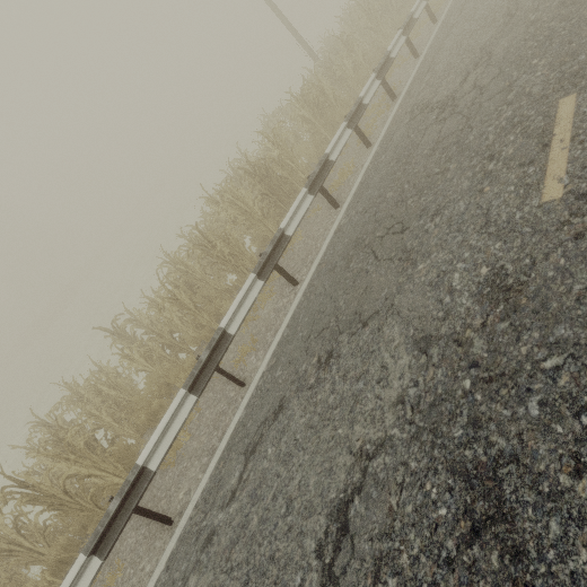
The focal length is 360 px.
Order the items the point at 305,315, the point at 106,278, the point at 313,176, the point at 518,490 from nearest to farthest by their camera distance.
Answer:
the point at 518,490 → the point at 305,315 → the point at 313,176 → the point at 106,278

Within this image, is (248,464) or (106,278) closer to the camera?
(248,464)

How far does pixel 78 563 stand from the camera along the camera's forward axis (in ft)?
13.7

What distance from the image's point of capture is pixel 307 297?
5.80m

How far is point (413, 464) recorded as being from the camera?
2.88 meters

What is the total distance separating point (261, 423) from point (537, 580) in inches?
125

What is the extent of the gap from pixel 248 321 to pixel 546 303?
5.18 meters

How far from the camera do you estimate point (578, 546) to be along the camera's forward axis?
197cm

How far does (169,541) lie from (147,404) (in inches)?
122

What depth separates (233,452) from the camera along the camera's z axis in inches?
187

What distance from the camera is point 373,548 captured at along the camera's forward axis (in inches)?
108

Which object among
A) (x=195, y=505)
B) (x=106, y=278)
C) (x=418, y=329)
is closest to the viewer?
(x=418, y=329)

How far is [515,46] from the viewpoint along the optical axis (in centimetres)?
577

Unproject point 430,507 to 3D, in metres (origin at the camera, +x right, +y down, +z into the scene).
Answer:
(0.98, 1.52, 2.61)

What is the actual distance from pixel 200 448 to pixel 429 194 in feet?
16.7

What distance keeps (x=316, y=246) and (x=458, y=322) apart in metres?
4.02

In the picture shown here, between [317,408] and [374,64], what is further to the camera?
[374,64]

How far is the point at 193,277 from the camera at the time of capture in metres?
8.80

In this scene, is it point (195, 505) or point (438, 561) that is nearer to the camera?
point (438, 561)

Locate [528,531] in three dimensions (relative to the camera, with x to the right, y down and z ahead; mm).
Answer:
(1394, 1400, 2151)

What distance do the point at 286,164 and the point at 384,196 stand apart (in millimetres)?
3892

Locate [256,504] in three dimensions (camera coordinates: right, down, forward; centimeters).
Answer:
(-38, 219, 387)

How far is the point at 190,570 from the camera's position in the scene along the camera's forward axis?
13.2 feet
